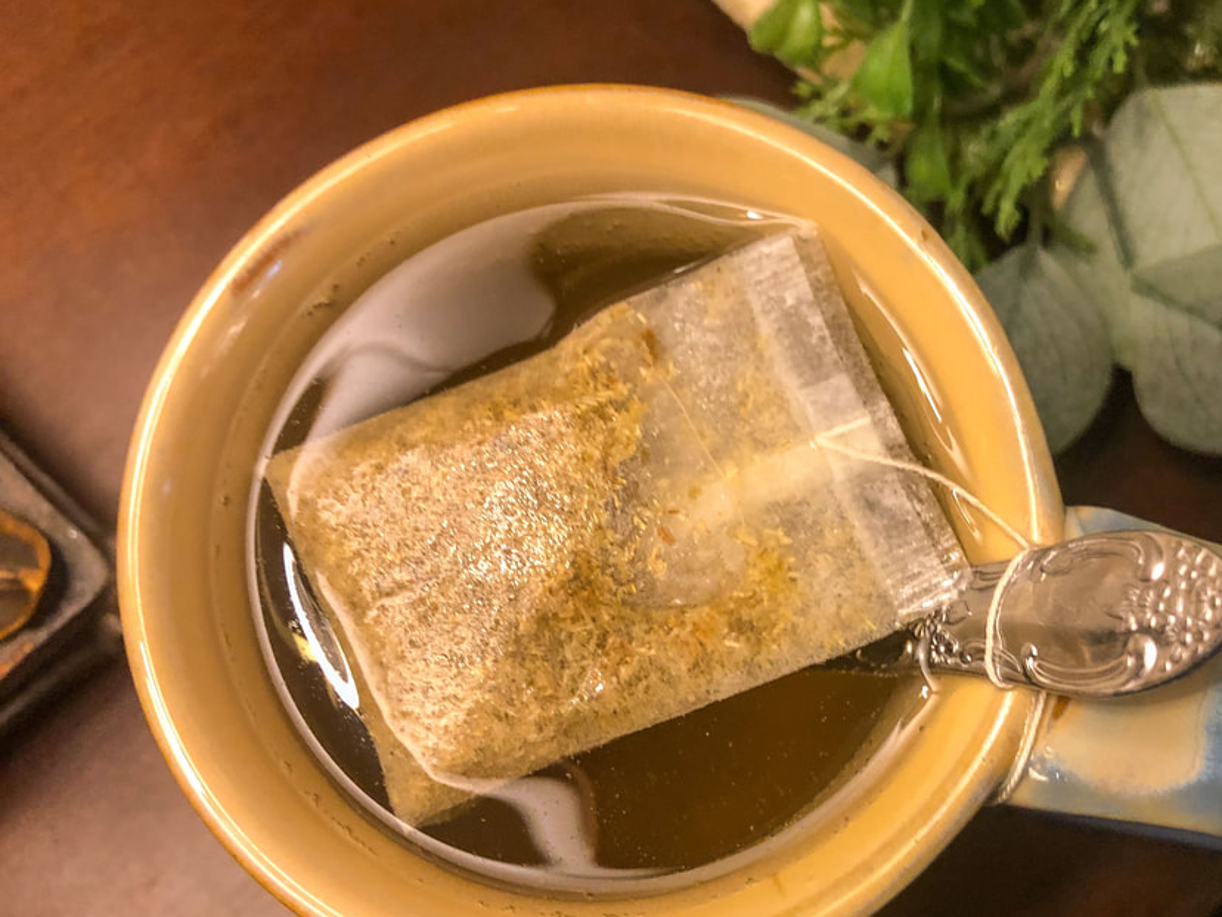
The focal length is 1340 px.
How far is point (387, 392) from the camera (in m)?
0.16
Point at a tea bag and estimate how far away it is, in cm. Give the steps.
Location: (616, 527)
Endpoints: (347, 646), (890, 409)
Apparent size = √((890 − 347)² + (646 − 409)²) = 592 px
True size ≈ 6.6 cm
Distance from the camera = focal length × true size / apparent size = 1340 × 6.6 / 592 = 14.9 cm
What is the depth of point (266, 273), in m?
0.13
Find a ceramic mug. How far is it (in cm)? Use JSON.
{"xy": [902, 796], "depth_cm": 13.2}
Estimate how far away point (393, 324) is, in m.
0.16
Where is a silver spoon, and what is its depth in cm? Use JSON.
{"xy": [1082, 616], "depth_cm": 11.5}
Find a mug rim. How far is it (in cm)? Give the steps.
Location: (180, 699)
Endpoints: (180, 321), (991, 793)
Apparent size = √((991 − 180)² + (793 − 321)²) = 938 px
True size ≈ 9.1 cm
Distance from the camera = focal length × true size / apparent size = 1340 × 9.1 / 938 = 13.0 cm
